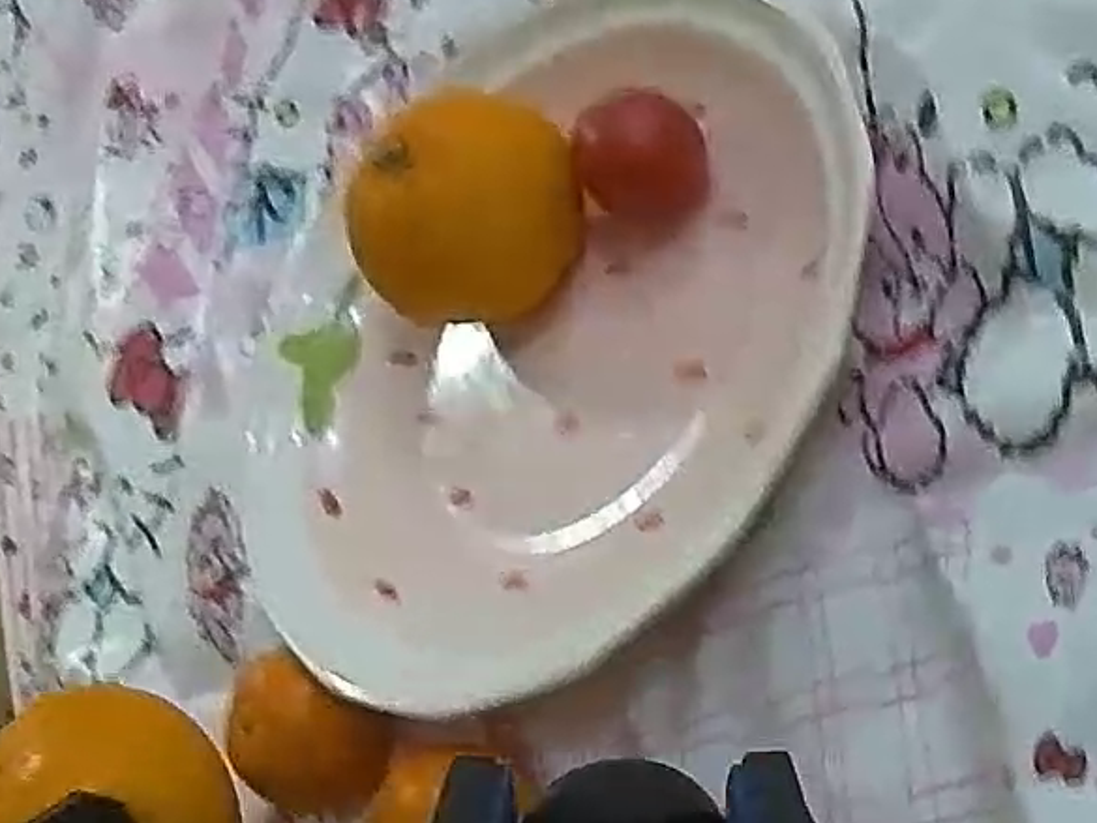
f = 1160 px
Please work out how wide the small red tomato at (x=640, y=152) is. Use inches. Leave out the unit.
1.3
What's the range from the camera to the small red tomato at (x=640, y=152)? Use inches. Leave out the unit.
10.5
